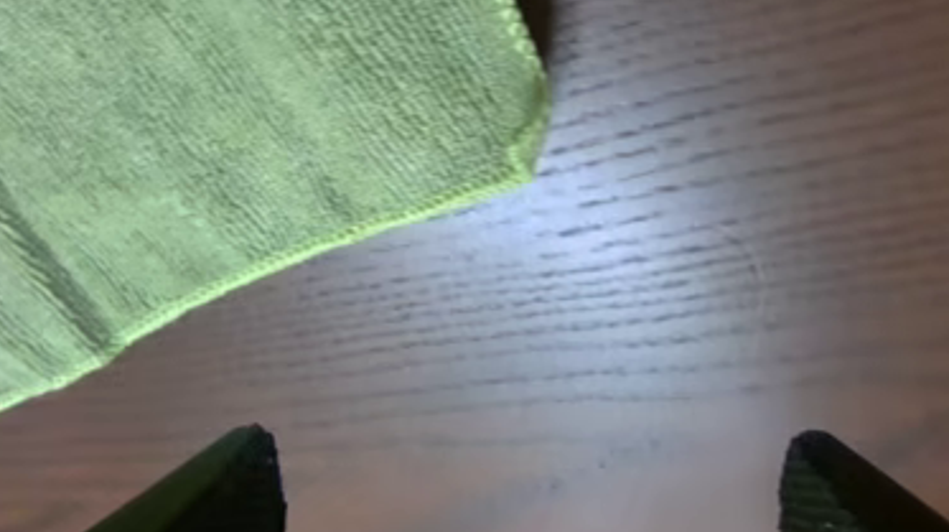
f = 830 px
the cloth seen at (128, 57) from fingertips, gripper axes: Left 8.4 centimeters / up 2.5 centimeters / forward 9.7 centimeters
